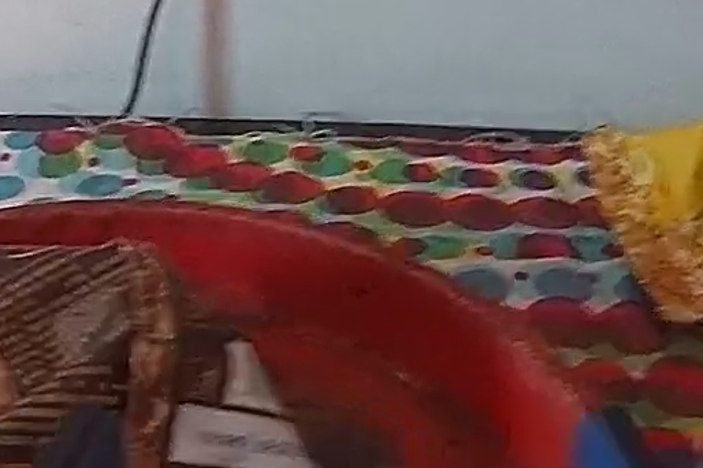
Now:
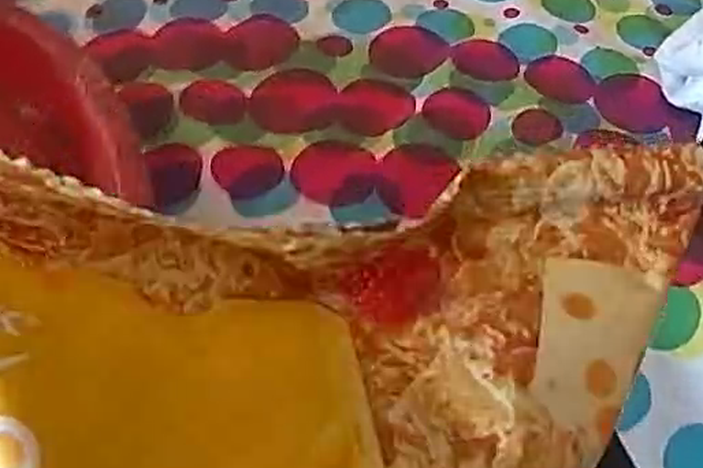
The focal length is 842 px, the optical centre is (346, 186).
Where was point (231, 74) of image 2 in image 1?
[617, 356]
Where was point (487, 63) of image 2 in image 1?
out of view
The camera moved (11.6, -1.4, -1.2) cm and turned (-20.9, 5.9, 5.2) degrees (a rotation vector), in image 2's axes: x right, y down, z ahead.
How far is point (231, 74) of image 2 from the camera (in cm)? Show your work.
Same point in image 1: (617, 356)
Lens distortion: too large to triangulate
Depth by eye: about 32.3 cm
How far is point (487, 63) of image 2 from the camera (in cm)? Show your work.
Same point in image 1: out of view, so can't triangulate
Depth by eye: about 32.5 cm
